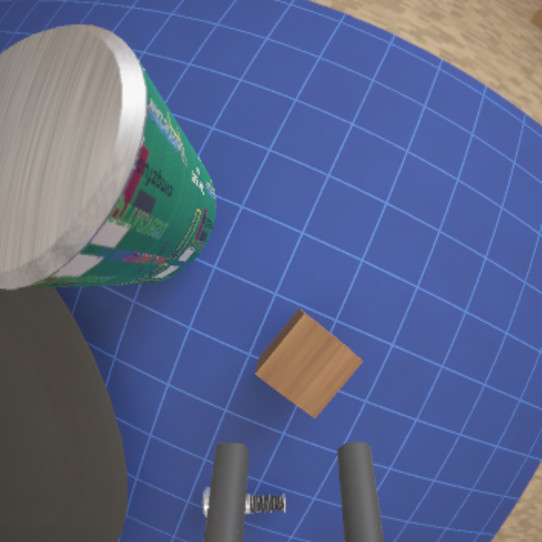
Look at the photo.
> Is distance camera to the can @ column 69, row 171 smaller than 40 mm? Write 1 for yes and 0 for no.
0
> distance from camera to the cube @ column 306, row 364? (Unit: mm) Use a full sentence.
The cube @ column 306, row 364 is at a depth of 143 mm.
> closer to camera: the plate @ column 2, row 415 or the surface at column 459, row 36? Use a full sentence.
Comparing how far the plate @ column 2, row 415 and the surface at column 459, row 36 are from the camera, the nearer is the plate @ column 2, row 415.
